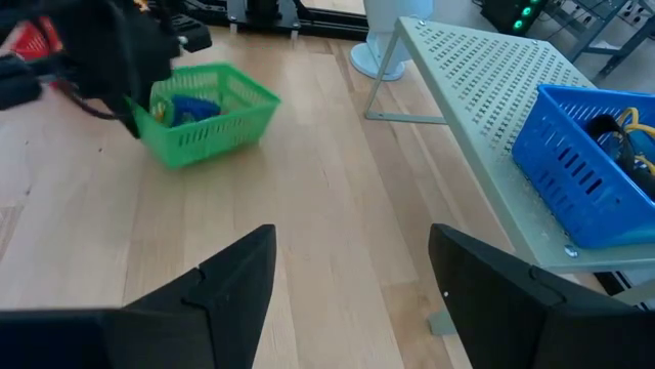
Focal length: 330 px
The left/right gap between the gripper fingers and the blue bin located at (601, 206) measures 15.6 cm to the right.
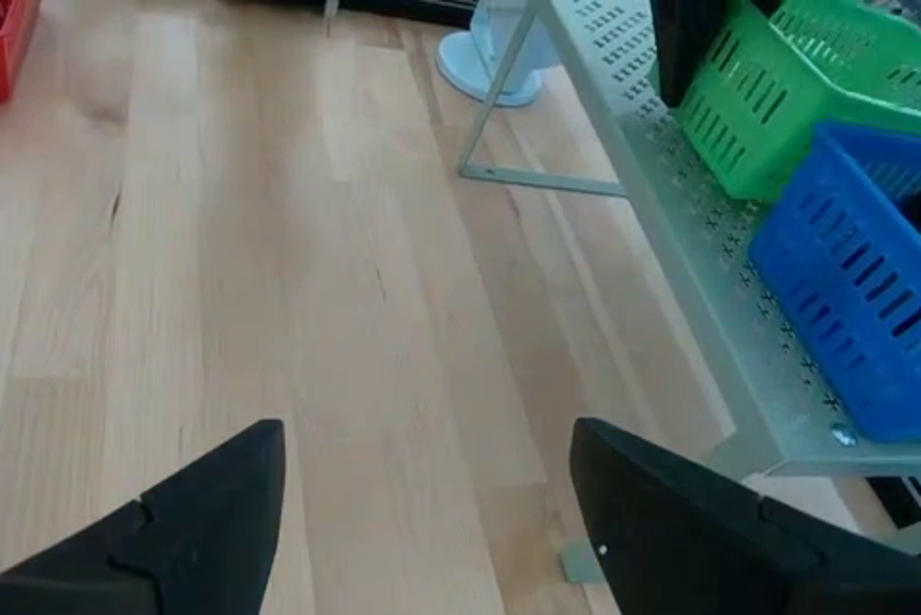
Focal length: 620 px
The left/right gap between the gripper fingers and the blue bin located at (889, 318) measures 15.5 cm to the right.
